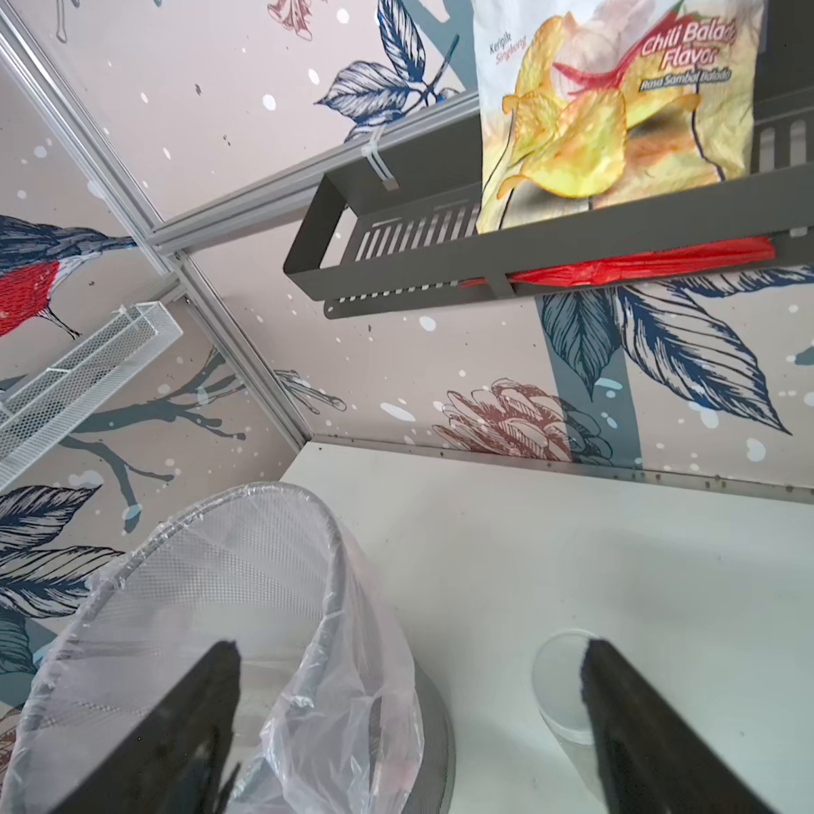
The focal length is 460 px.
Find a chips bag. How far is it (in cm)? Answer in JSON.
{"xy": [614, 86], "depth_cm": 25.2}
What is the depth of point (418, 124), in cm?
39.3
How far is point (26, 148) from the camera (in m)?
0.600
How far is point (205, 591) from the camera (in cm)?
41.1
